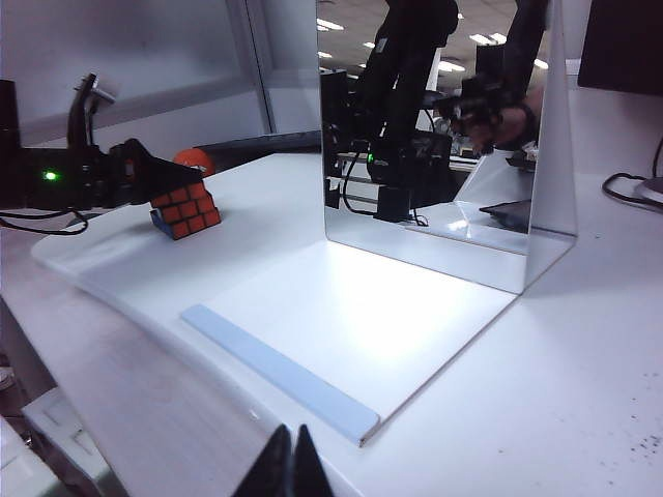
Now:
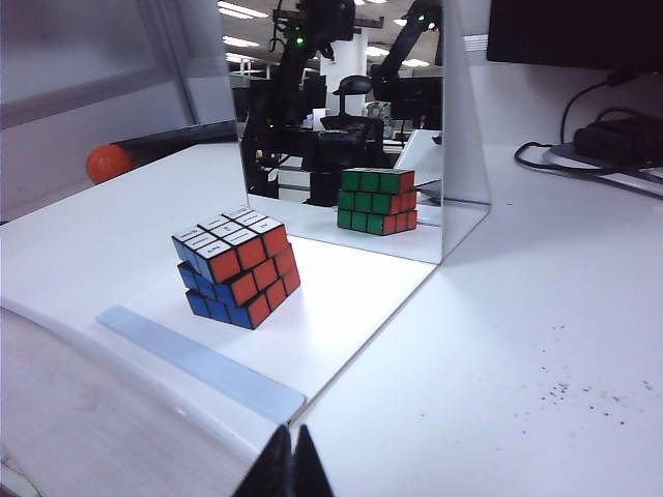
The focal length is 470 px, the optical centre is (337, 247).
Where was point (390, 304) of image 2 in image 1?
[466, 331]
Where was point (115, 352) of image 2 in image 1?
[196, 349]
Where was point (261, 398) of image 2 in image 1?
[335, 411]
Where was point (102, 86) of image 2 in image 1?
[190, 92]
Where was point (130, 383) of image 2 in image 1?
[208, 381]
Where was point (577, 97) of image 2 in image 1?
out of view
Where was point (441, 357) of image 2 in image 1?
[522, 393]
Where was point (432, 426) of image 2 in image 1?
[511, 464]
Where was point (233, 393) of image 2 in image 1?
[307, 404]
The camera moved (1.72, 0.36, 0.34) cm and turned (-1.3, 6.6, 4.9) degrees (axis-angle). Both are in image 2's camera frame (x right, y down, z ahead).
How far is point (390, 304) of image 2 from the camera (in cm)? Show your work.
Match in image 1: (466, 331)
Lens distortion: small
With the camera's turn undone = (466, 331) rotated by (1.3, -6.6, -4.9) degrees = (415, 309)
Parallax in x = 415 − 390 = 25 px
Pixels from centre = 415 − 337 = 78 px
Depth = (focal length × move right − pixels from centre × move ahead) ÷ parallax = (470 × 1.72 − 78 × 0.34) ÷ 25 = (808.4 − 26.52) ÷ 25 = 781.88 ÷ 25 = 31.3 cm
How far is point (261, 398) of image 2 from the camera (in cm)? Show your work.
Match in image 1: (335, 411)
Lens distortion: small
With the camera's turn undone = (335, 411) rotated by (1.3, -6.6, -4.9) degrees = (294, 402)
Parallax in x = 294 − 261 = 33 px
Pixels from centre = 294 − 337 = -43 px
Depth = (focal length × move right − pixels from centre × move ahead) ÷ parallax = (470 × 1.72 − (-43) × 0.34) ÷ 33 = (808.4 − (-14.62)) ÷ 33 = 823.02 ÷ 33 = 24.9 cm
